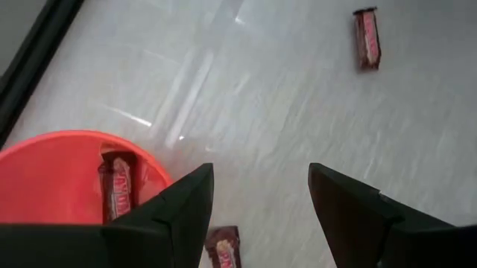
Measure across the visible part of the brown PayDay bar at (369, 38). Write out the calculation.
Physical span ≈ 2.9 cm
Edges: (356, 40), (378, 38)
Span in the image = √((378 - 356)² + (40 - 38)²) = 22 px
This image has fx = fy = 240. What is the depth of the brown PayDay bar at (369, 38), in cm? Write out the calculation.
Distance from the camera = focal length × physical span / span in the image = 240 × 2.9 / 22 = 31.6 cm
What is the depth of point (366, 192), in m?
0.076
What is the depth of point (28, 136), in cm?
26.3
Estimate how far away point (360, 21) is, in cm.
33.3
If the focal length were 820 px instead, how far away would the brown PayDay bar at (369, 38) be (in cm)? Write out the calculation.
Distance from the camera = focal length × physical span / span in the image = 820 × 2.9 / 22 = 108.1 cm
